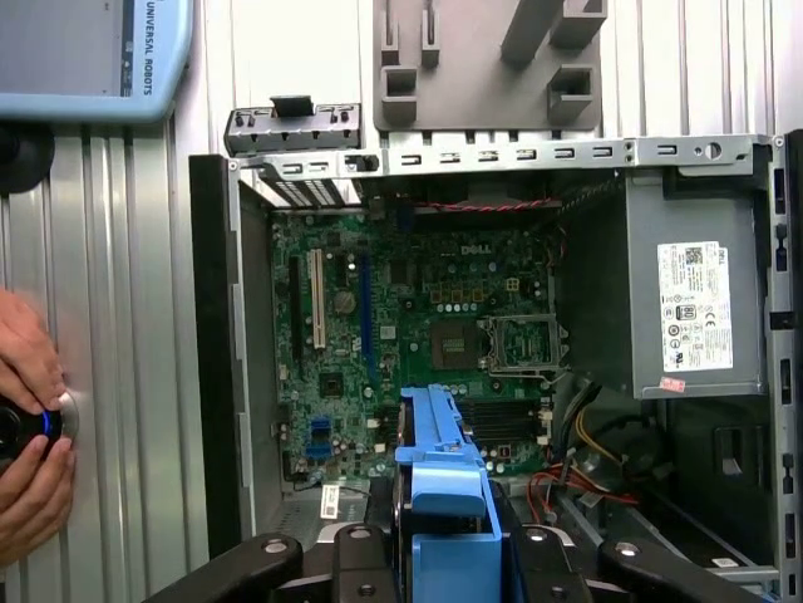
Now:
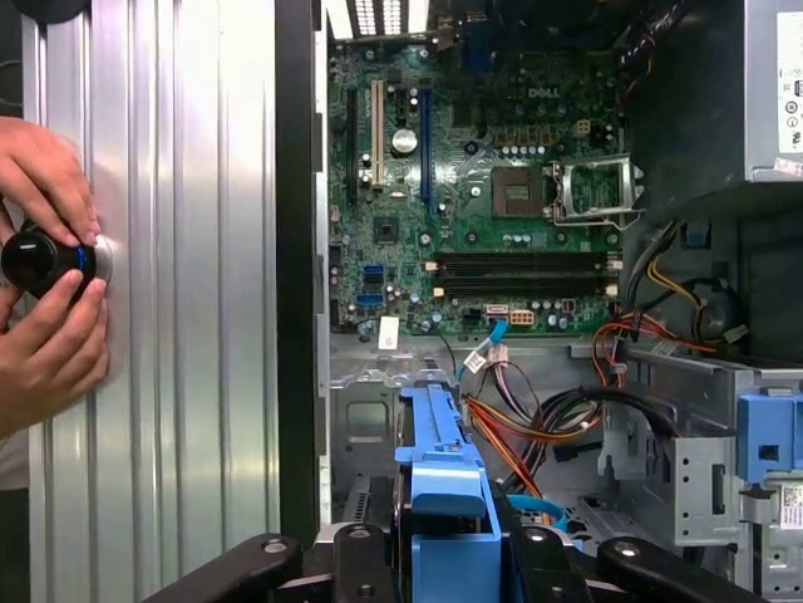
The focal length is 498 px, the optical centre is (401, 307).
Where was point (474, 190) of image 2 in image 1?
[412, 345]
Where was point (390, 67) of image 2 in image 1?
[329, 230]
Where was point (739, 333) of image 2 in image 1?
[667, 470]
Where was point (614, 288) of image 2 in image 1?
[544, 439]
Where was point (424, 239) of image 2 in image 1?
[368, 392]
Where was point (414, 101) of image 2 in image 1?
[352, 266]
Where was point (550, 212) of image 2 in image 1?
[485, 363]
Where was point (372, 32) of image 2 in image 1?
[308, 204]
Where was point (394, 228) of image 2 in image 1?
[339, 382]
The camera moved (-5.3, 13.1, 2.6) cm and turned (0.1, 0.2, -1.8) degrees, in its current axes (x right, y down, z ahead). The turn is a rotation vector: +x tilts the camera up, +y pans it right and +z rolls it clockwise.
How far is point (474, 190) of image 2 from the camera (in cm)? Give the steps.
Match in image 1: (412, 345)
Lens distortion: small
Corrected for the turn = (412, 345) rotated by (-0.1, -0.2, 1.8) degrees = (409, 346)
Shift in y = 346 − 190 = 156 px
Pixels from centre = 346 − 307 = 39 px
Depth = (focal length × move down − pixels from centre × move ahead) / shift = (498 × 13.1 − 39 × 2.6) / 156 = (6523.8 − 101.4) / 156 = 6422.4 / 156 = 41.2 cm
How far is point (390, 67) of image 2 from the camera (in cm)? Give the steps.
Match in image 1: (329, 230)
Lens distortion: small
Corrected for the turn = (329, 230) rotated by (-0.1, -0.2, 1.8) degrees = (330, 229)
Shift in y = 229 − 67 = 162 px
Pixels from centre = 229 − 307 = -78 px
Depth = (focal length × move down − pixels from centre × move ahead) / shift = (498 × 13.1 − (-78) × 2.6) / 162 = (6523.8 − (-202.8)) / 162 = 6726.6 / 162 = 41.5 cm
